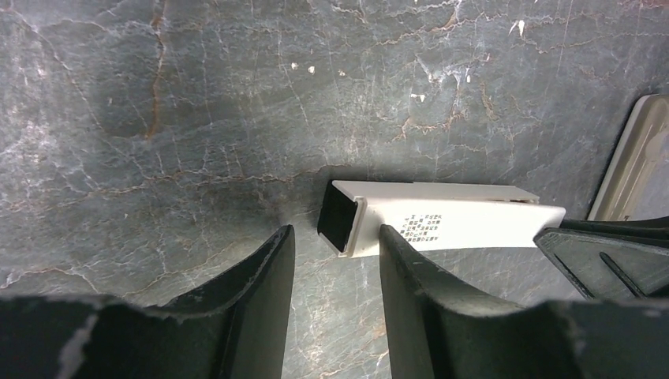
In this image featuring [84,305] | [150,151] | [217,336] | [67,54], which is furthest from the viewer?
[150,151]

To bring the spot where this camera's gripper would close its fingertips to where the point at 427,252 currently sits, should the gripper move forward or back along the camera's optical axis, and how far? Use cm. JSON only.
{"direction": "forward", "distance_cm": 6.8}

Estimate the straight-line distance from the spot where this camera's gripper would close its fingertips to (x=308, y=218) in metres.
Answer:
0.016

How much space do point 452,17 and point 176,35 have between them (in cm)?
11.7

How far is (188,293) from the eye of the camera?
81 millimetres

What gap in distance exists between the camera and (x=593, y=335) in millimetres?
32

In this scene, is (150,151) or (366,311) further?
(366,311)

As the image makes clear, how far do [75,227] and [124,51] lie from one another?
59mm

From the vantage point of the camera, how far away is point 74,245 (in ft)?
0.370

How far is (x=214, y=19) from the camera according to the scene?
0.107 meters

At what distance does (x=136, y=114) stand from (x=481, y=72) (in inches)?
6.31

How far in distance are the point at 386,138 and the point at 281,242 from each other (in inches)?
2.90

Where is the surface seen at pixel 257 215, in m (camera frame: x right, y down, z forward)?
(-0.035, 0.010, 0.144)

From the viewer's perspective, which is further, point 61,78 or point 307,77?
point 307,77

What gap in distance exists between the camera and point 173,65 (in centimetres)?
10.7

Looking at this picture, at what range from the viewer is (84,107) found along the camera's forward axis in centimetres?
10.0

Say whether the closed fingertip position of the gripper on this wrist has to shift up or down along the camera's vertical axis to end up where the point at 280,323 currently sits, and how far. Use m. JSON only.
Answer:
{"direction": "down", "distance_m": 0.024}

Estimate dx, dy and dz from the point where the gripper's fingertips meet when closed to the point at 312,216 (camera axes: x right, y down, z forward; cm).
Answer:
(-1.1, -0.6, 1.0)

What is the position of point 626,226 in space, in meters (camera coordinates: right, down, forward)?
(0.177, 0.022, 0.208)

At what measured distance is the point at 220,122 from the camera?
0.398ft

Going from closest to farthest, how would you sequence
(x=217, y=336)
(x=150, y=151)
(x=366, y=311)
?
(x=217, y=336), (x=150, y=151), (x=366, y=311)

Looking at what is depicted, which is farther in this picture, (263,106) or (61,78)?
(263,106)

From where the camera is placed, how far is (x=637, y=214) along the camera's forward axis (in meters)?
0.413

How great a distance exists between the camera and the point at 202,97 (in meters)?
0.115

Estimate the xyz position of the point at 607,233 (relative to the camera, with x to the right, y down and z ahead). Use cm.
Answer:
(16.3, 2.6, 20.6)

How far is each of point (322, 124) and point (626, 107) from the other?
28.7 cm

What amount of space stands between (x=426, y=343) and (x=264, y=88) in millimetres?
99
